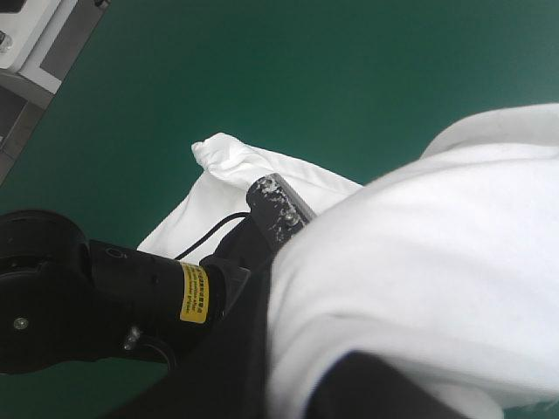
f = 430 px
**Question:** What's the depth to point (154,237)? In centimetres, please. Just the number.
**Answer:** 46.8

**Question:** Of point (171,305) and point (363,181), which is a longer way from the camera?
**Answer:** point (363,181)

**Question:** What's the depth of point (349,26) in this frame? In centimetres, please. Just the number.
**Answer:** 46.8

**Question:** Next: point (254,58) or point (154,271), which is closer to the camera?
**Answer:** point (154,271)

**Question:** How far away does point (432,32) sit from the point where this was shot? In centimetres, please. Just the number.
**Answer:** 41.8

